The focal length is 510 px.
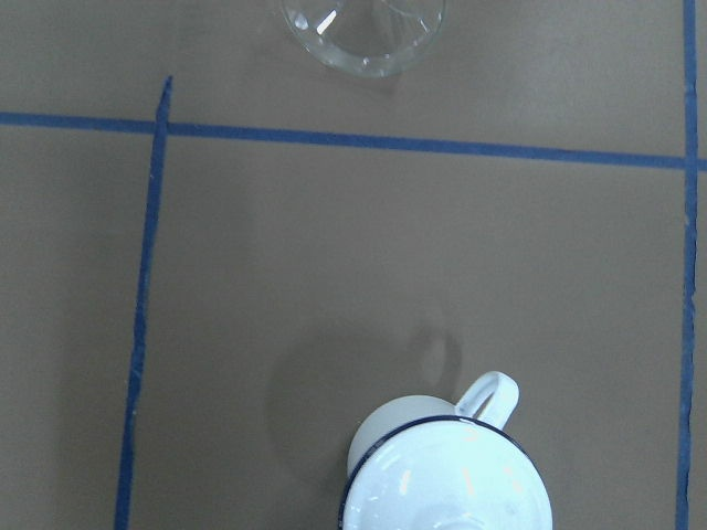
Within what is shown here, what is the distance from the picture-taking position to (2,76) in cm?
37.2

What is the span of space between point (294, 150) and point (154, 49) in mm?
127

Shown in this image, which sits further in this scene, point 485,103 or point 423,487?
point 485,103

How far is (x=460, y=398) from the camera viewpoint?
1.200ft

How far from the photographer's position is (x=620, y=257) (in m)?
0.376

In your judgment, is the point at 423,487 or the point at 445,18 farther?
the point at 445,18

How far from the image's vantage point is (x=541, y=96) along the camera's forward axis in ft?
1.251

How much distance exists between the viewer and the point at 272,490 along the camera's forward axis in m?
0.358

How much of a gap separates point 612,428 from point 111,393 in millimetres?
356

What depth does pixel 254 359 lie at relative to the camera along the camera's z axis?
364mm

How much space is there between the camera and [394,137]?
0.377 metres

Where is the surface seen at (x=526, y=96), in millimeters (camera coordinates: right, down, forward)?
(128, -127, 381)

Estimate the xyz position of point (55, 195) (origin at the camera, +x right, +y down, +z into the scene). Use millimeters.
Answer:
(-214, -52, 367)

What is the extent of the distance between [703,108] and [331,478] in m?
0.387

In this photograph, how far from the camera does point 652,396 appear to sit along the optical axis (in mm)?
369

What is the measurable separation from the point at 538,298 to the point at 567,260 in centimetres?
3.6

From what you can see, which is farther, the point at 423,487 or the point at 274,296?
the point at 274,296

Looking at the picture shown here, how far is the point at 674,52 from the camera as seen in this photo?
386 millimetres

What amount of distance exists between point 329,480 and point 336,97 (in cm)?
27.5

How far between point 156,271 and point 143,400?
0.091 meters

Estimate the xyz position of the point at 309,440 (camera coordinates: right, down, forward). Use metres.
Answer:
(-0.031, 0.121, 0.361)
